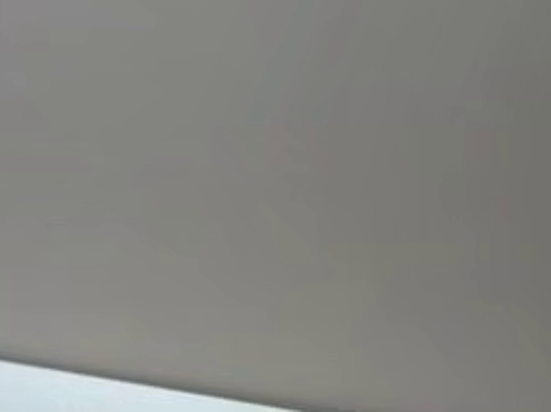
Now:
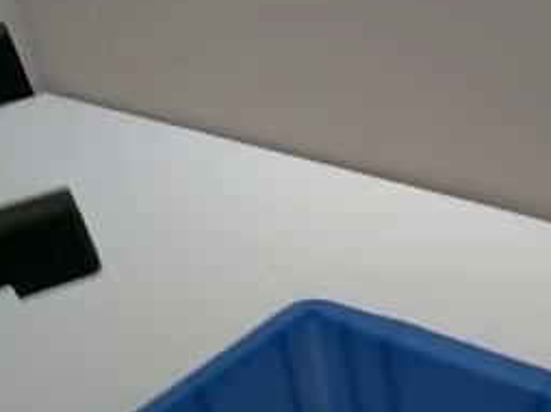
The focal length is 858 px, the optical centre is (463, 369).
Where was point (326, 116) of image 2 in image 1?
[45, 326]
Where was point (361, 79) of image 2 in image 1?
[77, 292]
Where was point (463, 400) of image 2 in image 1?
out of view
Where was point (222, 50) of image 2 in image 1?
out of view
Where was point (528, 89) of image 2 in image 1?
[227, 297]
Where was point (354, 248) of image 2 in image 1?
out of view
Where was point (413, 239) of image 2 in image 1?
out of view
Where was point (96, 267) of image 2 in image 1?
out of view
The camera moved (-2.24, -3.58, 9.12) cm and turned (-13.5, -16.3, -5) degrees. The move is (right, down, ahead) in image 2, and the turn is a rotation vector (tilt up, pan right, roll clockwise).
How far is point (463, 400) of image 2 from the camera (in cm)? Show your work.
In image 1: out of view, so can't triangulate
Estimated depth ≈ 34.6 cm
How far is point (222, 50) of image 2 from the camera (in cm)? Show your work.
In image 1: out of view, so can't triangulate
Estimated depth ≈ 67.4 cm
